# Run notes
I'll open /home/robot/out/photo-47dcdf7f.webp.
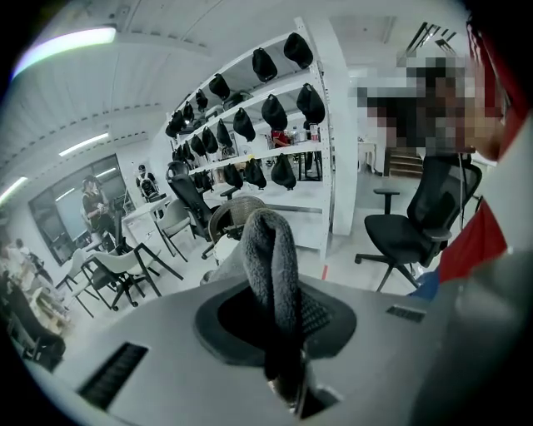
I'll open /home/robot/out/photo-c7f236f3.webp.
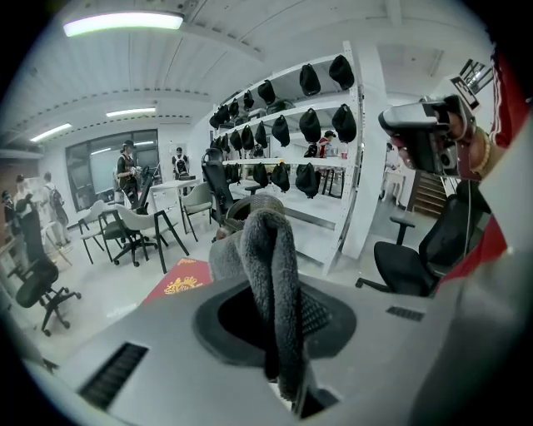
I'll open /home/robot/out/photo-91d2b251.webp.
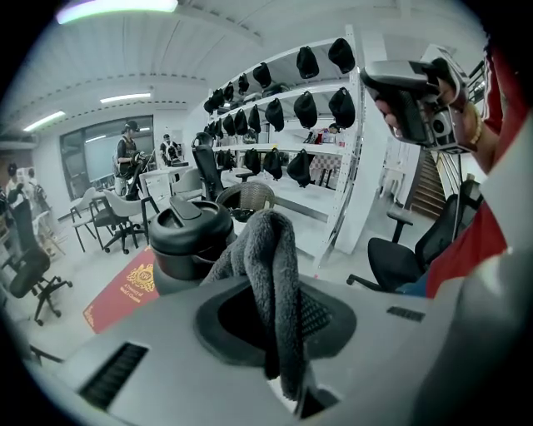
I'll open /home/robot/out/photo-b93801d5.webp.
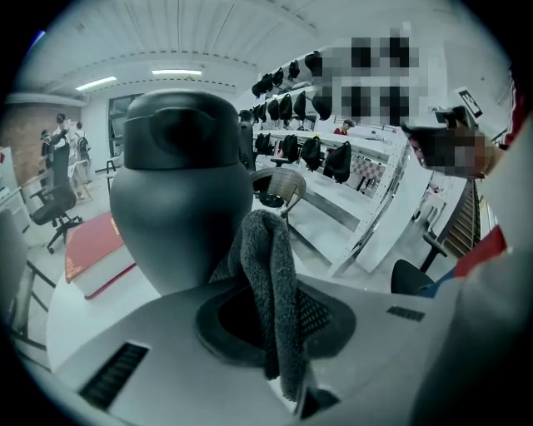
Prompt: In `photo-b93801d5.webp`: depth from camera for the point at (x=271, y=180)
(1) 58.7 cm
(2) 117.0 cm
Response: (2) 117.0 cm

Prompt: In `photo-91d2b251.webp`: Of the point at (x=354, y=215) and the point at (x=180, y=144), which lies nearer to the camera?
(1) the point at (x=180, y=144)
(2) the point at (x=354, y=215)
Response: (2) the point at (x=354, y=215)

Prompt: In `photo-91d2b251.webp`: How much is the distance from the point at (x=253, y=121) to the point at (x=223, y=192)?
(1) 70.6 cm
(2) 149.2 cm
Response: (1) 70.6 cm

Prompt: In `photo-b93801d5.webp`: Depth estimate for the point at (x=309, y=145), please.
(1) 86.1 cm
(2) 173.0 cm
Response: (1) 86.1 cm

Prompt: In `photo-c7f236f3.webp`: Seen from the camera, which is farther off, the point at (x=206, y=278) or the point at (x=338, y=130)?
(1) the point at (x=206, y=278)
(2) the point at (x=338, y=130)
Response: (2) the point at (x=338, y=130)

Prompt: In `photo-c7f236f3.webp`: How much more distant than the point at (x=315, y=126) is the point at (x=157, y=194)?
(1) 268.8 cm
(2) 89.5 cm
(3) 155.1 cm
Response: (1) 268.8 cm

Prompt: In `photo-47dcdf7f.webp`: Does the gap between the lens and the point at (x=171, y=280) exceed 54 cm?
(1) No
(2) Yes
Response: (2) Yes

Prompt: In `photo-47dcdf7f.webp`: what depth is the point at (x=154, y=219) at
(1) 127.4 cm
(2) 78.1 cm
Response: (1) 127.4 cm

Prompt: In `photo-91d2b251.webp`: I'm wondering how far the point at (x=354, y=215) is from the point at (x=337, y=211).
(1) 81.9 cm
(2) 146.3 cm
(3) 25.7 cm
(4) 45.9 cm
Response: (4) 45.9 cm

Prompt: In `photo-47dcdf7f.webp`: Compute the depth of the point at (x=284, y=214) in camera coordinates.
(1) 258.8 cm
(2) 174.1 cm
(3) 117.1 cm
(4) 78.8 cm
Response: (2) 174.1 cm

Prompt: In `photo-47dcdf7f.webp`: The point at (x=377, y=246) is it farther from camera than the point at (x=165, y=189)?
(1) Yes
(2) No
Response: (2) No

